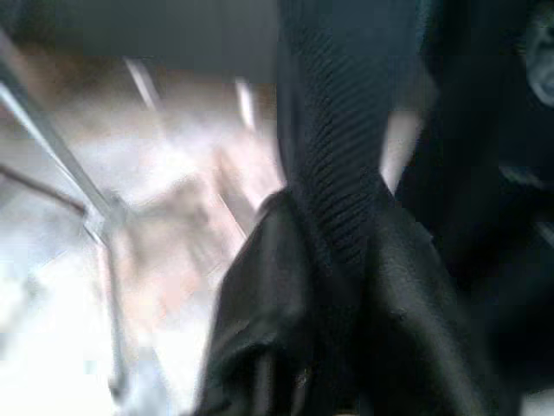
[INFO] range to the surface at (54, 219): 97.0 cm
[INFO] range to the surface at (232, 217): 90.2 cm
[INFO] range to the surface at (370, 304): 5.9 cm
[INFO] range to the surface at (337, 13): 6.6 cm
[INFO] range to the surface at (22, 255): 92.0 cm
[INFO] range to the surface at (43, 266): 89.3 cm
